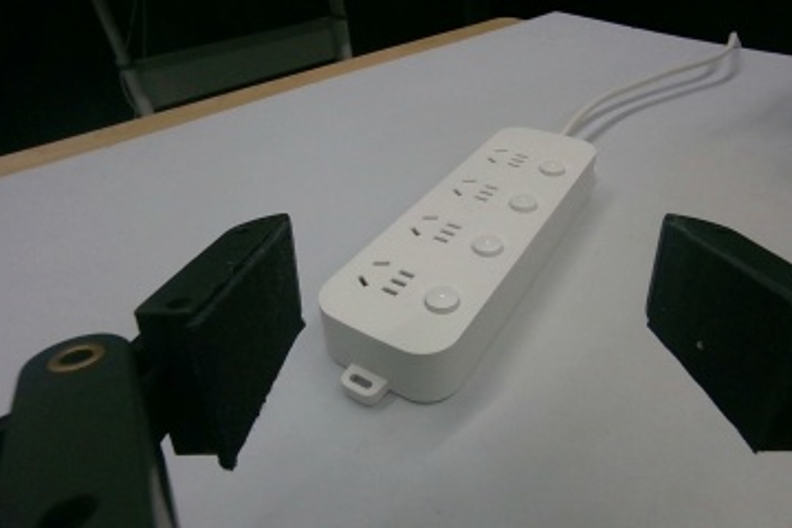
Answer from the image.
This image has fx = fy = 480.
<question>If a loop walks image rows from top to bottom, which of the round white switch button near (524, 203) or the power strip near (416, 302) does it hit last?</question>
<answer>the power strip</answer>
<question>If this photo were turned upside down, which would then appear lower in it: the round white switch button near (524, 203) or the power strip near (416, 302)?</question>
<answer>the round white switch button</answer>
